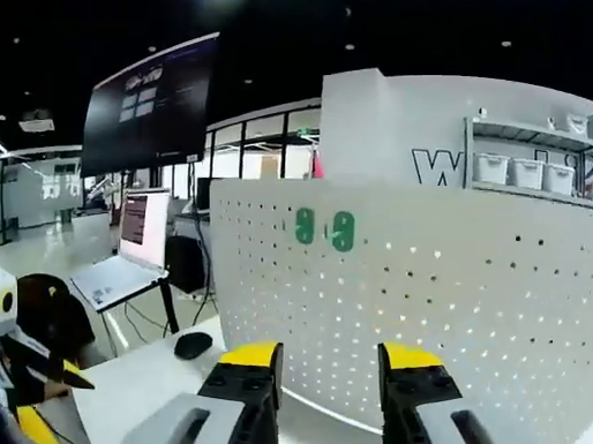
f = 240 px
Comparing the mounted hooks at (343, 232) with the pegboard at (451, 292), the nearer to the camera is the pegboard.
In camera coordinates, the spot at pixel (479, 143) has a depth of 75.9 inches.
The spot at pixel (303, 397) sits 13.6 inches from the camera.
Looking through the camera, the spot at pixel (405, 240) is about 8.7 inches away.
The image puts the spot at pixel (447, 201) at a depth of 7.5 inches.
